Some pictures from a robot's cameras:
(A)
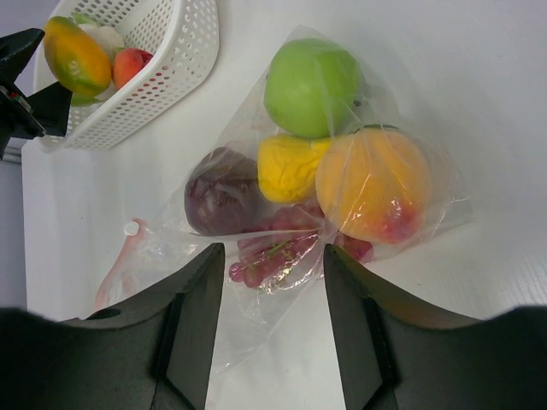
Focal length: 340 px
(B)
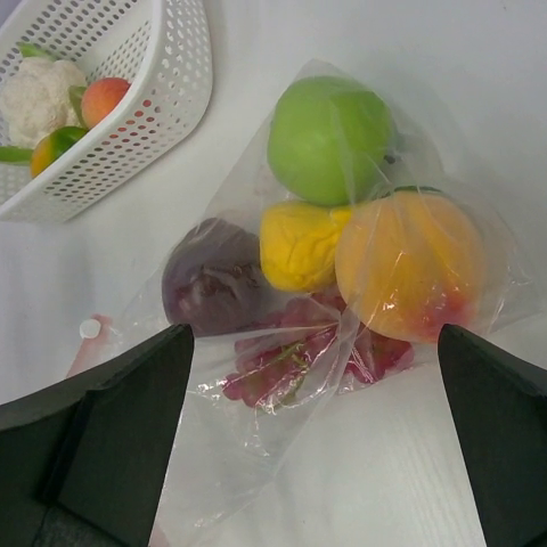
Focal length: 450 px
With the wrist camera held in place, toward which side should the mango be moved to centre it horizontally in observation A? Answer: right
